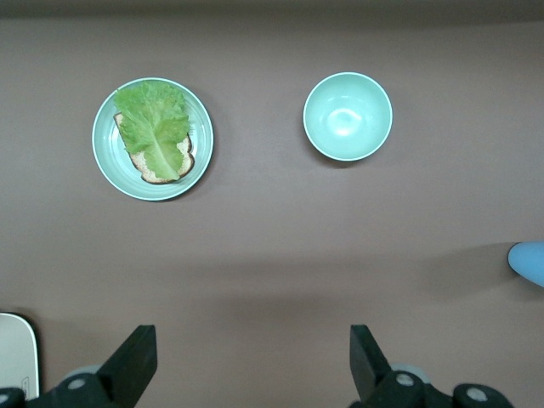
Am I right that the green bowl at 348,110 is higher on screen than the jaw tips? Yes.
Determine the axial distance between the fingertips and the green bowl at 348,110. 38.6 centimeters.
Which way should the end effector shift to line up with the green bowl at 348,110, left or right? Right.
